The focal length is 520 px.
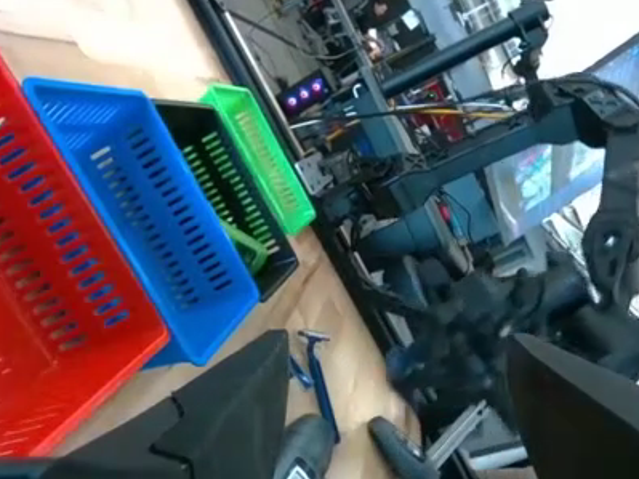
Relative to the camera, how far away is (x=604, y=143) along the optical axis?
0.618 meters

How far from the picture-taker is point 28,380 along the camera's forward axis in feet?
0.817

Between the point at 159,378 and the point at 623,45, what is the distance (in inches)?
42.83

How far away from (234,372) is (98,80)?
0.404 metres

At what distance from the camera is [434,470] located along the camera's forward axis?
24.95 inches

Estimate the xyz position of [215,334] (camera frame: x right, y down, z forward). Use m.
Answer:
(-0.061, 0.057, 0.311)

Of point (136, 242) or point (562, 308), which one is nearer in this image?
point (136, 242)

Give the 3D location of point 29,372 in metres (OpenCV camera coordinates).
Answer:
(-0.138, 0.064, 0.252)

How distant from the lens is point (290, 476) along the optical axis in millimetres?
343

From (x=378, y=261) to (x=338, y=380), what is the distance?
2.004 feet

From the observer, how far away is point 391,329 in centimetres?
88.5

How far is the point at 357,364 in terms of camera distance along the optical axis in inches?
28.01

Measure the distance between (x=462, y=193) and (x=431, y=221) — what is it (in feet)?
0.975

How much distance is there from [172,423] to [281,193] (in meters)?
0.518

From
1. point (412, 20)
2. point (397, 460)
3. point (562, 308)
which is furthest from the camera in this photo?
point (412, 20)

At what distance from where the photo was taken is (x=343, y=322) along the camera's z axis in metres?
0.736

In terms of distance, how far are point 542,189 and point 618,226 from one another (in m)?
1.113

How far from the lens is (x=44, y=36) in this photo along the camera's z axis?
0.386m

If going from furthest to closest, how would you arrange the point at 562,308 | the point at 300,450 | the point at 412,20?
1. the point at 412,20
2. the point at 562,308
3. the point at 300,450

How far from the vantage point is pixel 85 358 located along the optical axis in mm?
258

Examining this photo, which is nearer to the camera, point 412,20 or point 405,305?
point 405,305

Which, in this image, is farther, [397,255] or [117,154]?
[397,255]

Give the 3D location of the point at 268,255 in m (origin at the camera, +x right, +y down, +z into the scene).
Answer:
(-0.047, 0.016, 0.494)
